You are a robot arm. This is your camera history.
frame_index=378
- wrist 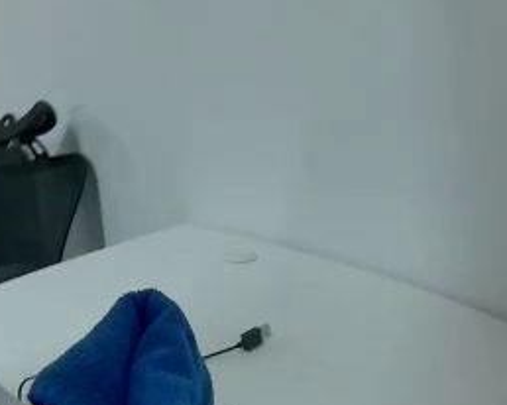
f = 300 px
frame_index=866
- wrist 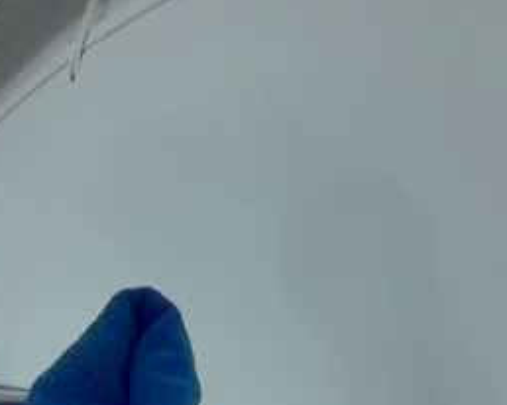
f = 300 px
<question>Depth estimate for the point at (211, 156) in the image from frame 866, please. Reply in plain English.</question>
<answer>The image puts the point at (211, 156) in the image from frame 866 at a depth of 0.608 meters.</answer>
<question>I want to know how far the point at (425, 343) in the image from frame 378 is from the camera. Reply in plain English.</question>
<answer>The camera sees the point at (425, 343) in the image from frame 378 at a depth of 0.277 meters.</answer>
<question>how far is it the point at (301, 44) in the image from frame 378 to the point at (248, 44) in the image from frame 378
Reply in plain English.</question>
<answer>The actual distance between the point at (301, 44) in the image from frame 378 and the point at (248, 44) in the image from frame 378 is close to 0.088 meters.</answer>
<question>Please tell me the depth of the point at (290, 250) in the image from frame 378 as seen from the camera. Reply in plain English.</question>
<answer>The image puts the point at (290, 250) in the image from frame 378 at a depth of 0.477 meters.</answer>
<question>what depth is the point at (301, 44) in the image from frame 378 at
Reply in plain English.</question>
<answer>The estimated depth of the point at (301, 44) in the image from frame 378 from the camera is 0.437 meters.</answer>
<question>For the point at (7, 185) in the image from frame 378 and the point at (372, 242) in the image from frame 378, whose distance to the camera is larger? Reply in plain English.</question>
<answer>Of the point at (7, 185) in the image from frame 378 and the point at (372, 242) in the image from frame 378, the one farther from the camera is the point at (7, 185) in the image from frame 378.</answer>
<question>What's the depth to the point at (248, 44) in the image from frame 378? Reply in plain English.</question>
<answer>The depth of the point at (248, 44) in the image from frame 378 is 0.480 meters.</answer>
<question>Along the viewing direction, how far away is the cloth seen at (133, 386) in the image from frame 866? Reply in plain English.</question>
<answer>The distance from the camera to the cloth seen at (133, 386) in the image from frame 866 is 0.077 meters.</answer>
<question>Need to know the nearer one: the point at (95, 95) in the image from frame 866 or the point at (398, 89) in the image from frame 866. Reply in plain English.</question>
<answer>Measured from the camera, the closer of the point at (95, 95) in the image from frame 866 and the point at (398, 89) in the image from frame 866 is the point at (398, 89) in the image from frame 866.</answer>
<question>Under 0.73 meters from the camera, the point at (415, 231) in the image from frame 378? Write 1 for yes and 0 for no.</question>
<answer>1</answer>
